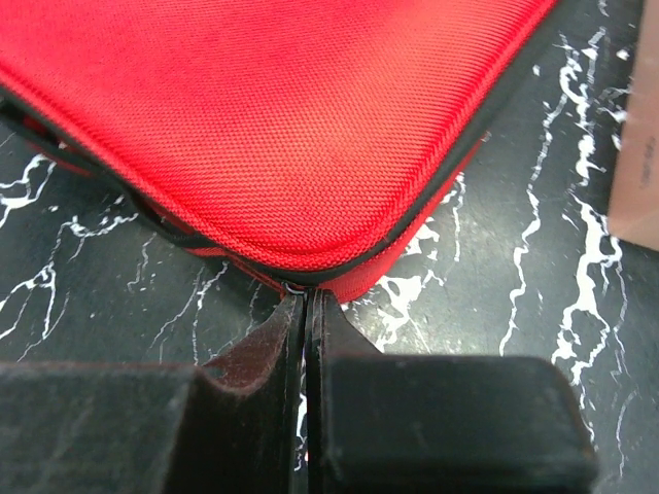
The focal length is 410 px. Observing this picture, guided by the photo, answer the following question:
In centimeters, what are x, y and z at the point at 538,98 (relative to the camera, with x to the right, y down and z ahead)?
(13.1, -9.6, 25.3)

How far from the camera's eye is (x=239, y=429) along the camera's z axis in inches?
2.03

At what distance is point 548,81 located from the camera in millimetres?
257

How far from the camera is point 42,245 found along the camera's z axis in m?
0.227

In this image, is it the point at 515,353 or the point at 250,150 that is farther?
the point at 515,353

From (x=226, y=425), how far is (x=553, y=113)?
274 mm

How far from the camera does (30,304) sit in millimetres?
218

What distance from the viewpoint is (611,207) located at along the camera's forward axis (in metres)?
0.229

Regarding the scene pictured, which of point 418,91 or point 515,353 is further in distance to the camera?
point 515,353

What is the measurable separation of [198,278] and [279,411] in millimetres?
155

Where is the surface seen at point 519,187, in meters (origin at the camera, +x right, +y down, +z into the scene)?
(0.111, -0.037, 0.236)

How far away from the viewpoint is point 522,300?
8.54 inches

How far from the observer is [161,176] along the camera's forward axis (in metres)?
0.139

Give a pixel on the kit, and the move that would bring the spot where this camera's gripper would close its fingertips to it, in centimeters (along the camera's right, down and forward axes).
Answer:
[289, 135], offset (-0.6, -5.8, -0.5)

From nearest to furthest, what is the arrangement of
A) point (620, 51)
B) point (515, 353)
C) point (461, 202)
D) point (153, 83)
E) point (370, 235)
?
point (370, 235) → point (153, 83) → point (515, 353) → point (461, 202) → point (620, 51)

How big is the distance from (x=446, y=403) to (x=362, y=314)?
0.185m

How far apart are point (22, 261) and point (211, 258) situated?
10.7 cm

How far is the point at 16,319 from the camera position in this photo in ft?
0.707
